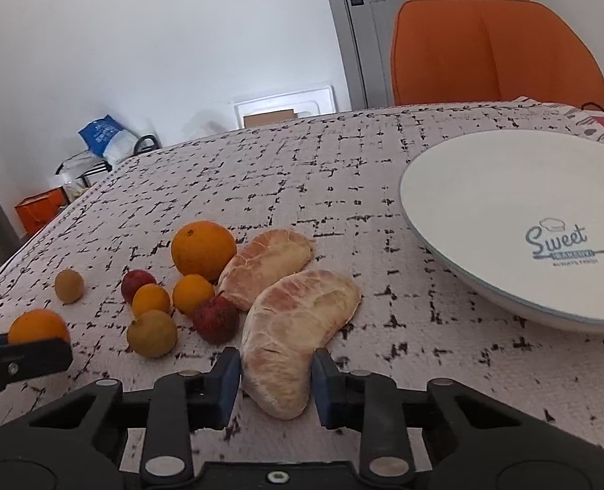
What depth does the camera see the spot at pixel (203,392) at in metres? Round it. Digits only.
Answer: 0.09
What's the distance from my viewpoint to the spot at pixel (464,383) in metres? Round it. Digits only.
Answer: 0.14
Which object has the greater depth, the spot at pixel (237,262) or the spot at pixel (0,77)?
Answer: spot at pixel (0,77)
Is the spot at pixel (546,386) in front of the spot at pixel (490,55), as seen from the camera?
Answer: yes
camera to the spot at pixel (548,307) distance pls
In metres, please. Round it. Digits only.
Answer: 0.12
